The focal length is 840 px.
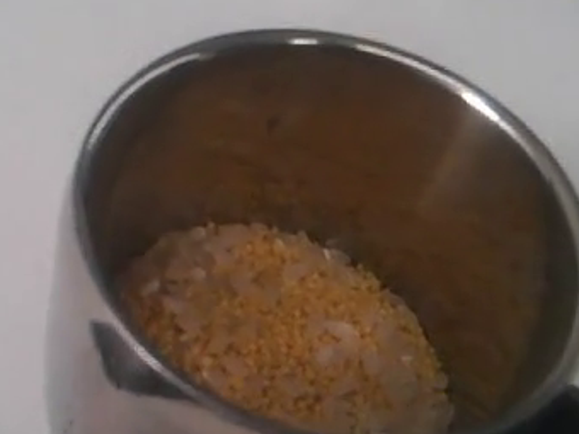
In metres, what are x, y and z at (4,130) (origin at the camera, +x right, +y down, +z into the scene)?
(-0.071, -0.022, 0.204)

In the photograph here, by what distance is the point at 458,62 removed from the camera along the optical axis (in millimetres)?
253

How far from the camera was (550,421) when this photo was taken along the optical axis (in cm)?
11.7

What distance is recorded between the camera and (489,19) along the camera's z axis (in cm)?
26.9

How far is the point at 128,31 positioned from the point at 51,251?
0.264ft

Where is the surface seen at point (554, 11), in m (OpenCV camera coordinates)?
(0.082, -0.065, 0.278)

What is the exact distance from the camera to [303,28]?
9.95 inches

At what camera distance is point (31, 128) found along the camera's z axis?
206 mm

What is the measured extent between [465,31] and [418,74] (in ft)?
0.423

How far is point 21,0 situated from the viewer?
23.6 centimetres

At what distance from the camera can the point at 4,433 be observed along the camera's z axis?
155mm

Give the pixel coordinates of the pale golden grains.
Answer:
(285, 331)

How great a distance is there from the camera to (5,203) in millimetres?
189

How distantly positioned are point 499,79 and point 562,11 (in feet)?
0.148
